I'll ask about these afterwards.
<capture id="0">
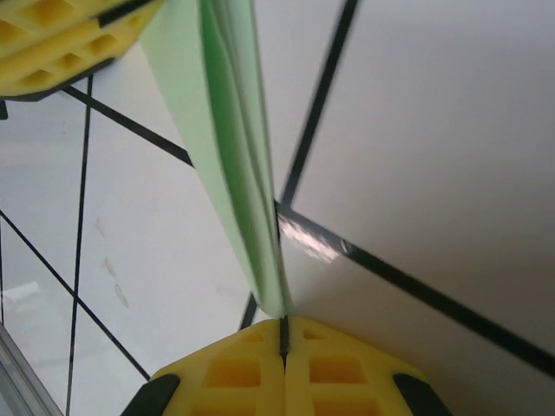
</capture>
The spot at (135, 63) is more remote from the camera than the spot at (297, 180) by 2.9 cm.
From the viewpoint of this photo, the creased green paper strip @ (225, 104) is 9.4 cm away.
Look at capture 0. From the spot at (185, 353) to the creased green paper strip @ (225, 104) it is 9.0 cm.
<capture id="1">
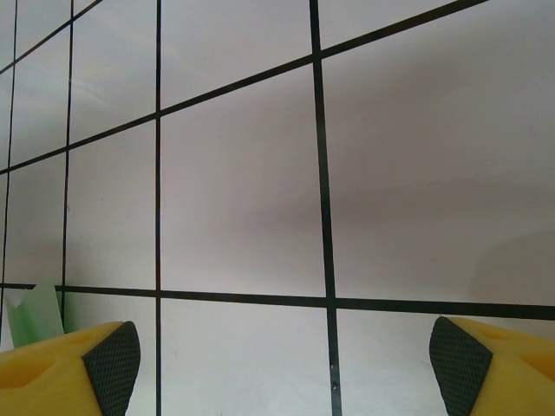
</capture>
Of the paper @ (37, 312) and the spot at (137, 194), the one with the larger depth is the paper @ (37, 312).
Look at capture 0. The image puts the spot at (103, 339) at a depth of 16.3 cm.
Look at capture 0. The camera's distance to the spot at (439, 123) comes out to 6.6 cm.
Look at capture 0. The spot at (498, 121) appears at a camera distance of 6.0 cm.
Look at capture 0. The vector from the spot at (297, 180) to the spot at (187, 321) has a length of 6.9 cm.
